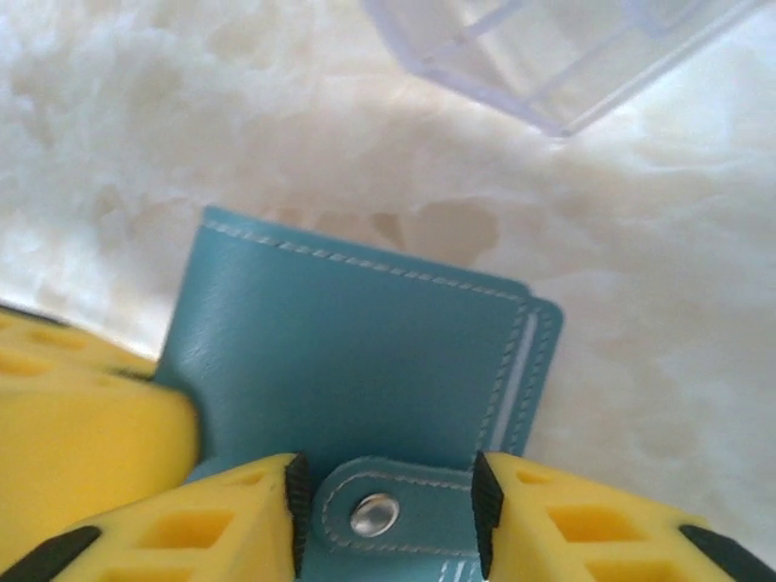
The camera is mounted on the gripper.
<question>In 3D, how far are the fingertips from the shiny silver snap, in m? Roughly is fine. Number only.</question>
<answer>0.01</answer>
